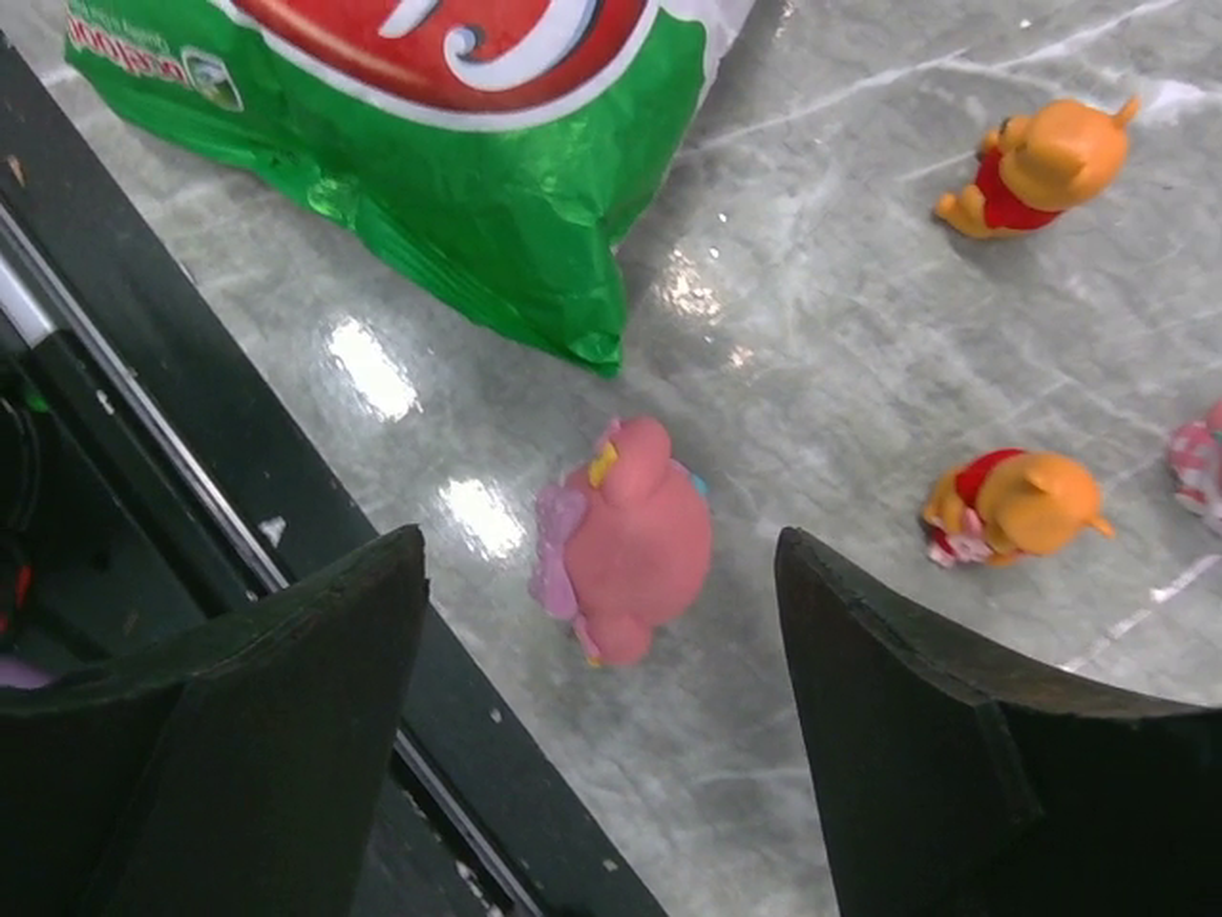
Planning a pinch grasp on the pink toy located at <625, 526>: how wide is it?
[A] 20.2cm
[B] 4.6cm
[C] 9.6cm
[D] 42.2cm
B

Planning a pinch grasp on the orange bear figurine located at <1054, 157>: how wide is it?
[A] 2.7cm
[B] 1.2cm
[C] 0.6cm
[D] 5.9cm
A

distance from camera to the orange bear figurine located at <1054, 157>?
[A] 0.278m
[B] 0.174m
B

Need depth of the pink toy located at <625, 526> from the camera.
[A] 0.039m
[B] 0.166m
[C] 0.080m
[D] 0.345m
B

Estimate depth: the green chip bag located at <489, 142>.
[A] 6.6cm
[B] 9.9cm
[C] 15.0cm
C

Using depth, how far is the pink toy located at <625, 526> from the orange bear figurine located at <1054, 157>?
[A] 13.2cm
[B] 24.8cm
A

